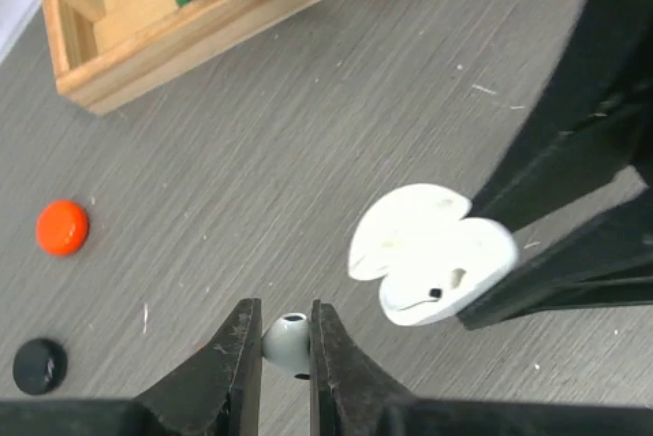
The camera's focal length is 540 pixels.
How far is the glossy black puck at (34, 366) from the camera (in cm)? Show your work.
Actual span: about 4.6 cm
Edge pixels: (14, 366), (66, 366)
Span in the image = 66 - 14 = 52 px
Distance = focal length * actual span / span in the image = 540 * 4.6 / 52 = 47.8 cm
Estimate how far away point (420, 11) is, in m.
0.398
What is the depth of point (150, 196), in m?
0.458
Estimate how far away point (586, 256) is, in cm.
15.1
